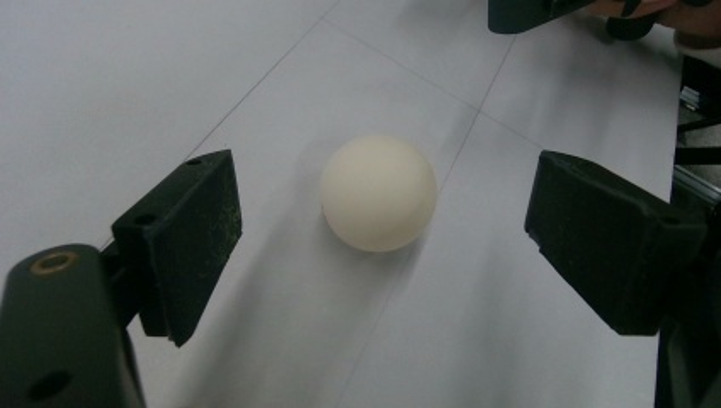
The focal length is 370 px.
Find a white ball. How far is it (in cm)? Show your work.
Pixel: (380, 194)
Edge pixels: (377, 135), (377, 252)
Apparent size = 252 - 135 = 117 px
Actual size ≈ 3.8 cm
Depth = focal length * actual size / apparent size = 370 * 3.8 / 117 = 12.0 cm
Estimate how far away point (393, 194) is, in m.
0.11
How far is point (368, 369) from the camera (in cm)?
12.3
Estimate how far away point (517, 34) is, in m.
0.22
